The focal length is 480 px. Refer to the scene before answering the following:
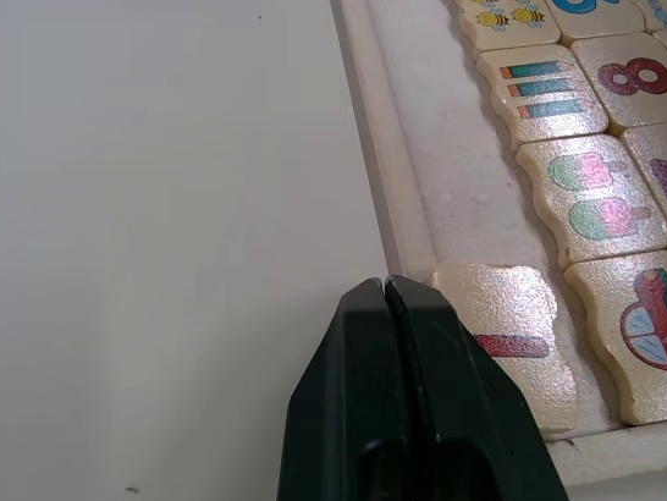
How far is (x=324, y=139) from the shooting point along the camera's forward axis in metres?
0.13

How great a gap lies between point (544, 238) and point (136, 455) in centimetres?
10.2

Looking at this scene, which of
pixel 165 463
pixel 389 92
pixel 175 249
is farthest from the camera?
pixel 389 92

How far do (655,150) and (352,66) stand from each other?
87mm

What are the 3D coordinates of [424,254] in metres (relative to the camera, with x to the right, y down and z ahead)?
(0.022, 0.001, 0.115)

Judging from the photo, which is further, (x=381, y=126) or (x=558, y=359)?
(x=381, y=126)

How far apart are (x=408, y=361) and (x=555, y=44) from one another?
122 millimetres

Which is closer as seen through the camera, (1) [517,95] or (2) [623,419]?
(2) [623,419]

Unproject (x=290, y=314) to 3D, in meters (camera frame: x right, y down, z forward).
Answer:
(-0.010, 0.015, 0.110)

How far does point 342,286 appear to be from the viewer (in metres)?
0.11

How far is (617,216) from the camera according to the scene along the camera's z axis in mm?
115

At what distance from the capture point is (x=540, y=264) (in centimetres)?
11.2

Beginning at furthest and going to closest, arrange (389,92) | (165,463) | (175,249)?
1. (389,92)
2. (175,249)
3. (165,463)

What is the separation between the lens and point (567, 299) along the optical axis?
0.11m

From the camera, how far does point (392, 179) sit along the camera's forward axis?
0.410 feet

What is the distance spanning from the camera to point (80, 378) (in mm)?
104

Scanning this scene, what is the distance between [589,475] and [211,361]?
3.12 inches

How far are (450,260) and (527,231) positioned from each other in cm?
2.1

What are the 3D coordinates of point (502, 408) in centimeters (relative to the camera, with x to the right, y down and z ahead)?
(2.3, 2.1, 6.5)

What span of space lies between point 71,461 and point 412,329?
0.244 feet

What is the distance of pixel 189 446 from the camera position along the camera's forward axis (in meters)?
0.10

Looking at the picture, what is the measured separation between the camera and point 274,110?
13.9 centimetres

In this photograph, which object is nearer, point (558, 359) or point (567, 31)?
point (558, 359)
